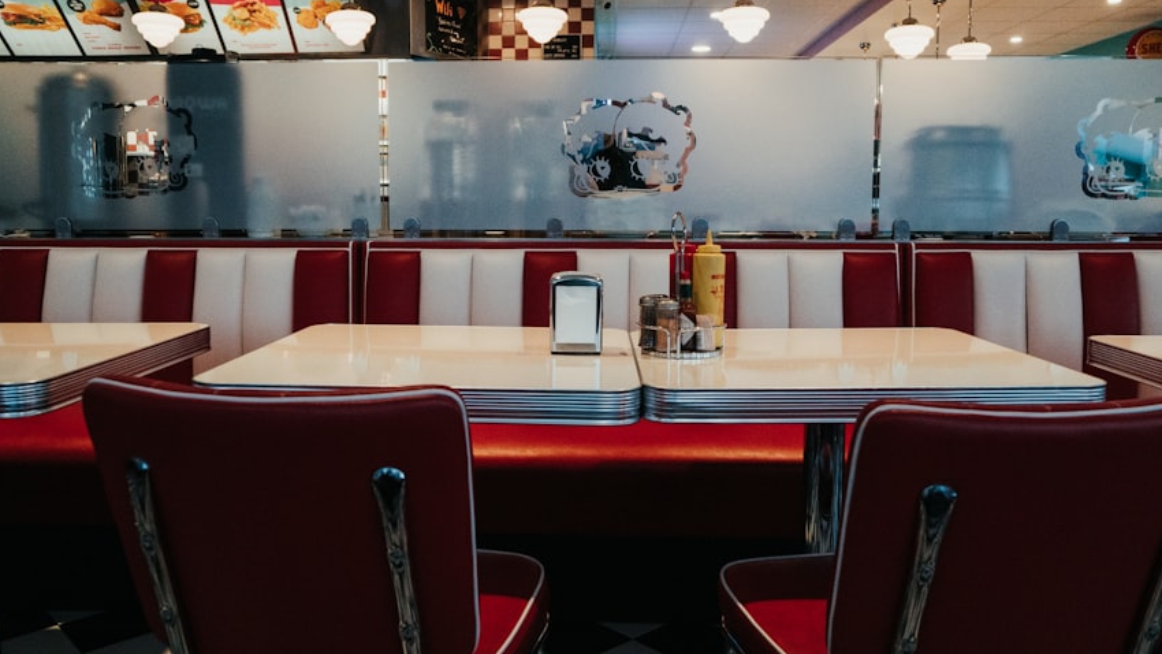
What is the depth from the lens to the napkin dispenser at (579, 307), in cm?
175.1
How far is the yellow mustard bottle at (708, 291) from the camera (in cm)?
174.2
